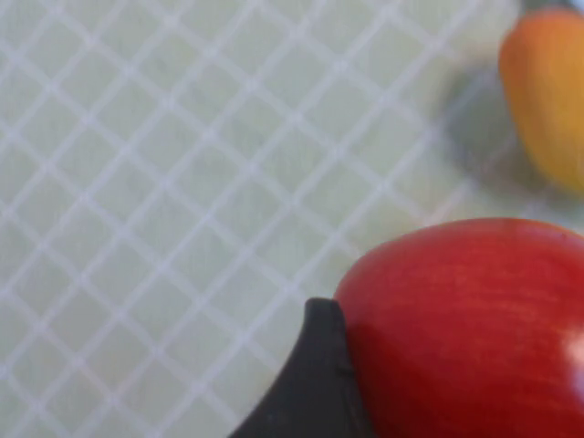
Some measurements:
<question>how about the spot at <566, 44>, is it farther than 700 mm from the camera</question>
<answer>No</answer>
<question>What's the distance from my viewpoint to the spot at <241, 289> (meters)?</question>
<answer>Approx. 0.386 m</answer>
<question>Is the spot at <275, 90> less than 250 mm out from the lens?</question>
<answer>No</answer>
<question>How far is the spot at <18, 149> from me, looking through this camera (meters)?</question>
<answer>Approx. 0.427 m</answer>
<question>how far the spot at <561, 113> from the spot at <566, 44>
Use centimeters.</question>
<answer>Approx. 3.7 cm</answer>
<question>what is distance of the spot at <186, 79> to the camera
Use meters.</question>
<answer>Approx. 0.403 m</answer>
